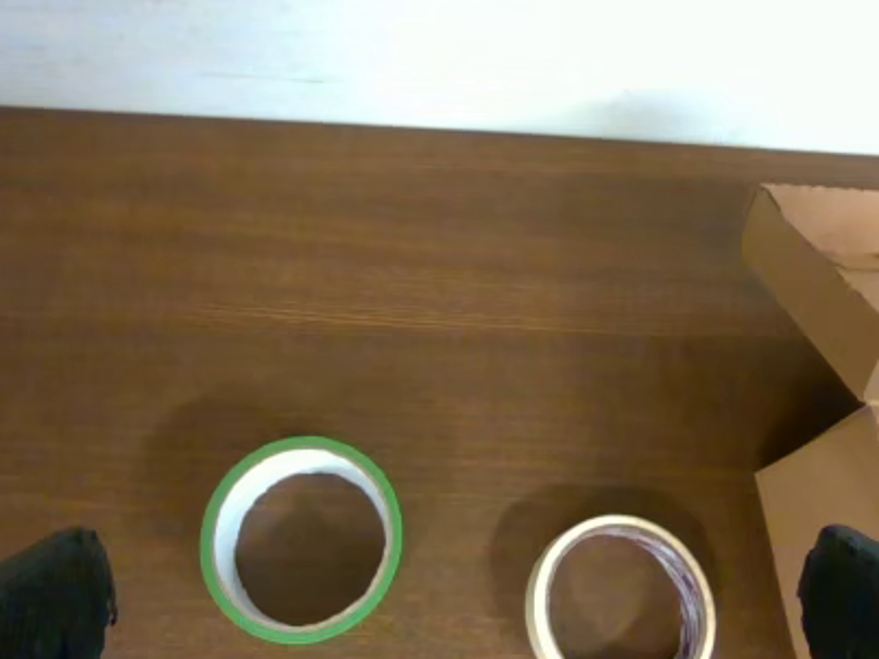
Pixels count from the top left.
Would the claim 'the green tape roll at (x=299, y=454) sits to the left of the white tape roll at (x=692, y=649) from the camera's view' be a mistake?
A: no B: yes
A
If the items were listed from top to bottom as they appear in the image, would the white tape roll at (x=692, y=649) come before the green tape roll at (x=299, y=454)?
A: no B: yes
A
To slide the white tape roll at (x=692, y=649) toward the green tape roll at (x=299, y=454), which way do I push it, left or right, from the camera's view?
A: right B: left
B
